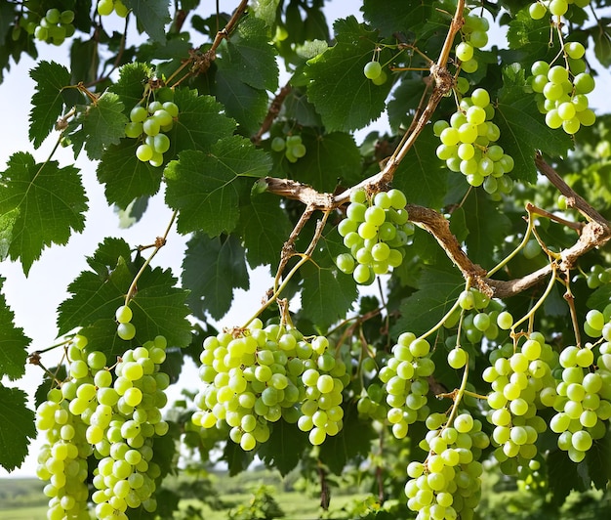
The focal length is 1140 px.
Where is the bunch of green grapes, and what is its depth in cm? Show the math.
Location: (268, 384)
Edges: (202, 380), (343, 386)
Size in the image = sqrt((343 - 202)^2 + (386 - 380)^2) = 141 px
Real size: about 13.0 cm
Distance = focal length * real size / size in the image = 1140 * 13.0 / 141 = 105.1 cm
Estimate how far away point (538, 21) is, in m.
1.143
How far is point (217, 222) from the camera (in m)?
1.176
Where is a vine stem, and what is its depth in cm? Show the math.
Location: (150, 257)
Edges: (125, 304), (177, 211)
Size in the image = sqrt((177 - 125)^2 + (304 - 211)^2) = 107 px
Real size: about 10.9 cm
Distance = focal length * real size / size in the image = 1140 * 10.9 / 107 = 116.1 cm
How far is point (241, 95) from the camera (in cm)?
126.9
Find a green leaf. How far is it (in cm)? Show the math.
Location: (111, 294)
Edges: (68, 291), (188, 313)
Size in the image = sqrt((188 - 68)^2 + (313 - 291)^2) = 122 px
Real size: about 12.5 cm
Distance = focal length * real size / size in the image = 1140 * 12.5 / 122 = 116.8 cm
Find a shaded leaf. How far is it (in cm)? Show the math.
Location: (213, 274)
Edges: (205, 320), (218, 237)
Size in the image = sqrt((218 - 205)^2 + (320 - 237)^2) = 84 px
Real size: about 10.5 cm
Distance = focal length * real size / size in the image = 1140 * 10.5 / 84 = 142.5 cm
